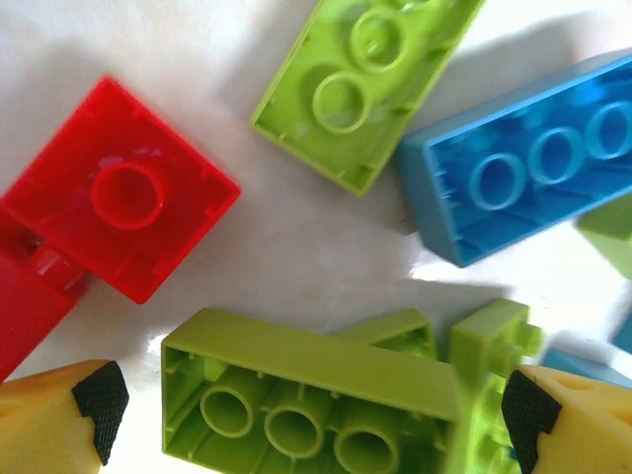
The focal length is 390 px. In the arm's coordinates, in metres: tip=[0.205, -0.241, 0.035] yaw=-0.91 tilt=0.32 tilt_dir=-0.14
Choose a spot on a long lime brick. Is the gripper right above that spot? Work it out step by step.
Long lime brick: pixel (306, 395)
Where the gripper would land: (312, 382)
Error right in the image ≈ -0.003 m
Error up in the image ≈ 0.001 m
Image right, in the arm's axes = (cos(yaw), sin(yaw)) = (cos(-0.91), sin(-0.91)) = (0.614, -0.790)
Image up, in the arm's axes = (-sin(yaw), cos(yaw)) = (0.790, 0.614)
Move = error right × image right + error up × image up = -0.003 × (0.614, -0.790) + 0.001 × (0.790, 0.614) = (-0.001, 0.003) m
New position = tip + move = (0.205, -0.241) + (-0.001, 0.003) = (0.204, -0.238) m
Length of the move = √((-0.001)² + 0.003²) = 0.003 m
Lined up (within 0.02 m)? 0.003 < 0.02, so yes
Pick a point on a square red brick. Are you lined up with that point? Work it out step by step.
Square red brick: pixel (123, 202)
Where the gripper would land: (312, 382)
Error right in the image ≈ -0.038 m
Error up in the image ≈ 0.044 m
Image right, in the arm's axes = (cos(yaw), sin(yaw)) = (cos(-0.91), sin(-0.91)) = (0.614, -0.790)
Image up, in the arm's axes = (-sin(yaw), cos(yaw)) = (0.790, 0.614)
Move = error right × image right + error up × image up = -0.038 × (0.614, -0.790) + 0.044 × (0.790, 0.614) = (0.011, 0.057) m
New position = tip + move = (0.205, -0.241) + (0.011, 0.057) = (0.216, -0.184) m
Length of the move = √(0.011² + 0.057²) = 0.058 m
Lined up (within 0.02 m)? 0.058 ≥ 0.02, so no
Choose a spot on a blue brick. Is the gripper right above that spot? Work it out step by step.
Blue brick: pixel (533, 167)
Where the gripper would land: (312, 382)
Error right in the image ≈ 0.053 m
Error up in the image ≈ 0.050 m
Image right, in the arm's axes = (cos(yaw), sin(yaw)) = (cos(-0.91), sin(-0.91)) = (0.614, -0.790)
Image up, in the arm's axes = (-sin(yaw), cos(yaw)) = (0.790, 0.614)
Move = error right × image right + error up × image up = 0.053 × (0.614, -0.790) + 0.050 × (0.790, 0.614) = (0.072, -0.011) m
New position = tip + move = (0.205, -0.241) + (0.072, -0.011) = (0.277, -0.252) m
Length of the move = √(0.072² + (-0.011)²) = 0.073 m
Lined up (within 0.02 m)? 0.073 ≥ 0.02, so no
